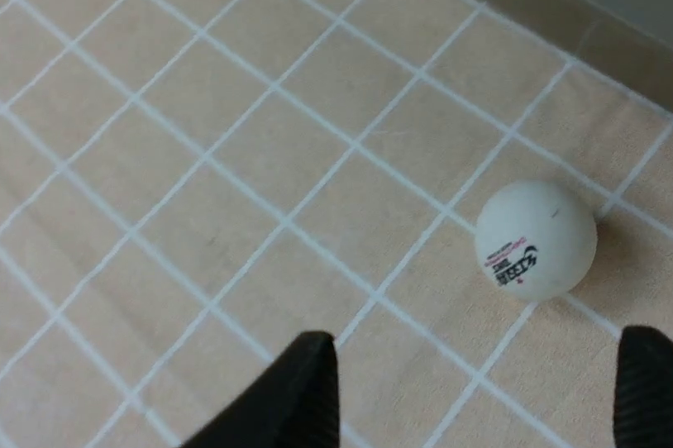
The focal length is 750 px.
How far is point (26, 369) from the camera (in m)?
0.282
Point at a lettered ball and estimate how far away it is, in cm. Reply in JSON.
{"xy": [536, 240], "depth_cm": 23.4}
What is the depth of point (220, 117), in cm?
31.9
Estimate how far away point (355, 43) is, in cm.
32.6
